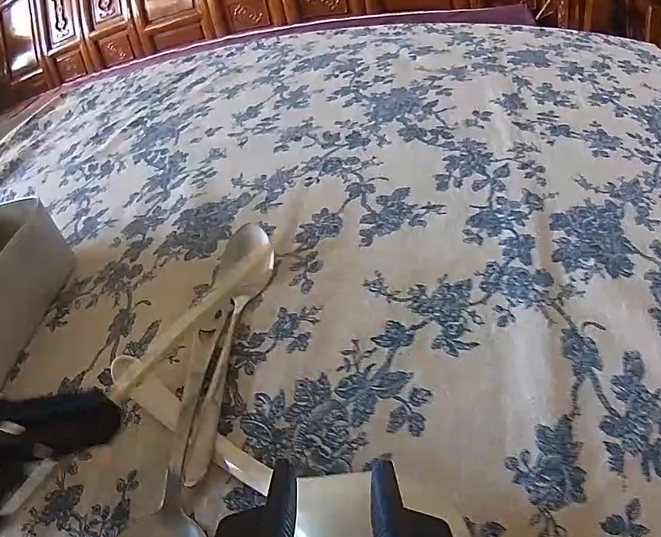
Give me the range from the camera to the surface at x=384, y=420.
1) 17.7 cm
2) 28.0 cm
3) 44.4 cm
1)
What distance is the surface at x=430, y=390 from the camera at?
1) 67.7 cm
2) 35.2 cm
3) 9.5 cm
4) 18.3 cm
4)
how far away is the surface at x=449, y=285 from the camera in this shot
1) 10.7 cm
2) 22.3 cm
2)
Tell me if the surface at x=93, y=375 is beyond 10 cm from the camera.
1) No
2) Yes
2)
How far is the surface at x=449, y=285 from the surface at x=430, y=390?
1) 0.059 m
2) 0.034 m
1)
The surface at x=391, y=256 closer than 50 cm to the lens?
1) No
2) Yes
2)
